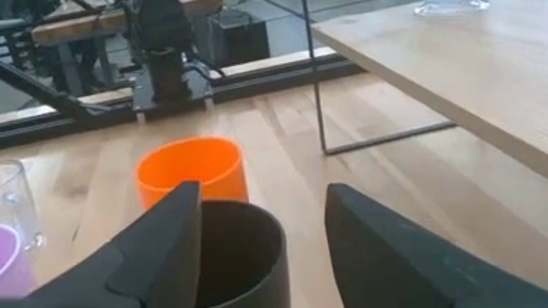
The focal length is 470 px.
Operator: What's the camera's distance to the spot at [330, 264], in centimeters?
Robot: Around 37.6 cm.
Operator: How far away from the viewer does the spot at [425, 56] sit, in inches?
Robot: Around 12.8 in.
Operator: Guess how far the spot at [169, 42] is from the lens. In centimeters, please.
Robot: Around 66.7 cm.
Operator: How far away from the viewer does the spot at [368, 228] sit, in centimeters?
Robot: Around 8.4 cm.
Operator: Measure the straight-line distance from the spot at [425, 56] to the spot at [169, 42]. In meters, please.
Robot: Around 0.439 m.
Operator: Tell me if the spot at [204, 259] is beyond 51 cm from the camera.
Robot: No.
